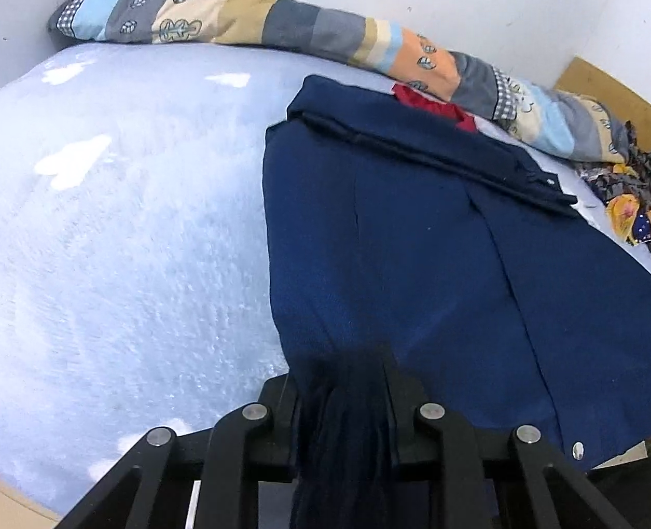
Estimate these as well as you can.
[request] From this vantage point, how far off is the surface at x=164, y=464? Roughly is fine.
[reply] It's about 6 centimetres away.
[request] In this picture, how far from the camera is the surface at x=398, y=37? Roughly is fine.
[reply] Estimated at 59 centimetres.
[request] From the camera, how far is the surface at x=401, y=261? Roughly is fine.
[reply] Roughly 24 centimetres from the viewpoint.
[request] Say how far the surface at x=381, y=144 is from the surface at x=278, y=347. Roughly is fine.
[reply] roughly 26 centimetres
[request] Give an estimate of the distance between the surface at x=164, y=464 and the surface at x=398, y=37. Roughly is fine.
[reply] About 81 centimetres apart.
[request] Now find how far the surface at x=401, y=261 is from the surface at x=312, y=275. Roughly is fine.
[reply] Around 8 centimetres.
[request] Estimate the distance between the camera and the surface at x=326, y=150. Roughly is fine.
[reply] About 31 centimetres.
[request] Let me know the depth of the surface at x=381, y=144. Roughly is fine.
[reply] That's 33 centimetres.
